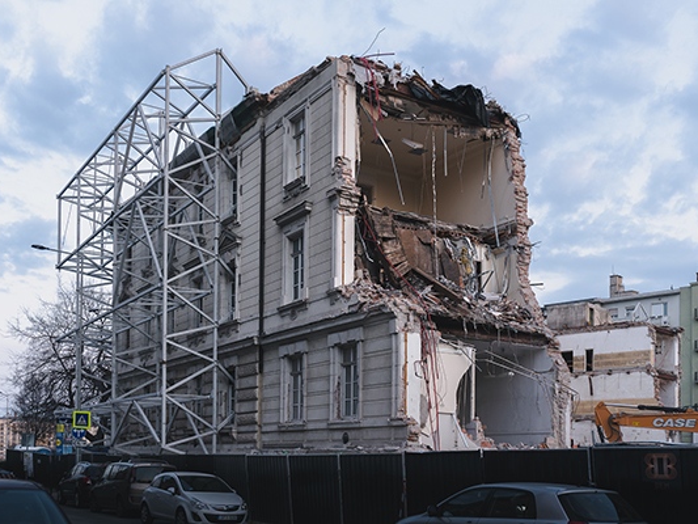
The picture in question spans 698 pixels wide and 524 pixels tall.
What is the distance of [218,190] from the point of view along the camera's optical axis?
99.6ft

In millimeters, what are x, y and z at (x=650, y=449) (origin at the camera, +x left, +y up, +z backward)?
(-4638, -2894, -13908)

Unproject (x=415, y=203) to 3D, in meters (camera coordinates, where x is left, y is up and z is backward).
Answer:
(-2.36, 2.06, -31.79)

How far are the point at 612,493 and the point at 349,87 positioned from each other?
591 inches

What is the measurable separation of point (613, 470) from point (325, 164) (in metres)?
12.8

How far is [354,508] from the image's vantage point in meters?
18.6

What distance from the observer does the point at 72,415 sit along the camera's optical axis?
3120 centimetres

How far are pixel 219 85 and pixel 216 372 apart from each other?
947cm

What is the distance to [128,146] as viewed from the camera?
30.7 meters

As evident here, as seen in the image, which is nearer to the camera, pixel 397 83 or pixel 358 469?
pixel 358 469

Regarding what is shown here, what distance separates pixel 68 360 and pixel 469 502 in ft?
135

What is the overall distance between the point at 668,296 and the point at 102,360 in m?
48.3

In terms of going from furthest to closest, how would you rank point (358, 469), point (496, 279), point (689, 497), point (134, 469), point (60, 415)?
point (60, 415) > point (496, 279) > point (134, 469) > point (358, 469) > point (689, 497)

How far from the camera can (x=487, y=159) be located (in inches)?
1126

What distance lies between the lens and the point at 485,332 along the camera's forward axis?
24253 millimetres

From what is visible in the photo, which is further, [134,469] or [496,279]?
[496,279]

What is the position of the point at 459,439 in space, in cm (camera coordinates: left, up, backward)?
(-270, -435, -2208)

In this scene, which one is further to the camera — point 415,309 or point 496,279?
point 496,279

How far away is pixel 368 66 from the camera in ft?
81.5

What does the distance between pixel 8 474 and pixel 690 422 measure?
20847 mm

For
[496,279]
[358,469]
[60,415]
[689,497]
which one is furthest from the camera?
[60,415]

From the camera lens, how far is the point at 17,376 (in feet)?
169

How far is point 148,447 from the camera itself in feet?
114
